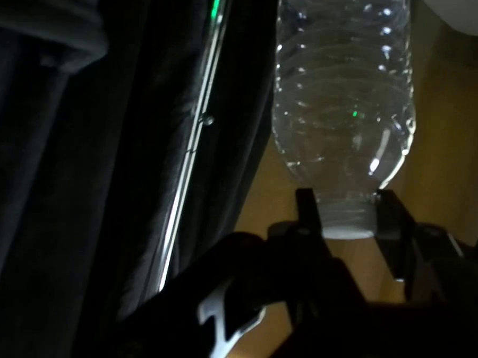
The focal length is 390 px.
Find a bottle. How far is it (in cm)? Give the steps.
Position in the image: (344, 121)
Opposite edges: (273, 107), (413, 107)
Apparent size = 413 - 273 = 140 px
True size ≈ 5.8 cm
Depth = focal length × true size / apparent size = 390 × 5.8 / 140 = 16.2 cm
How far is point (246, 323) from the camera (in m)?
0.118
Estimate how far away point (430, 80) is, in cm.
90.7
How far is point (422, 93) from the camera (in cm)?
89.7
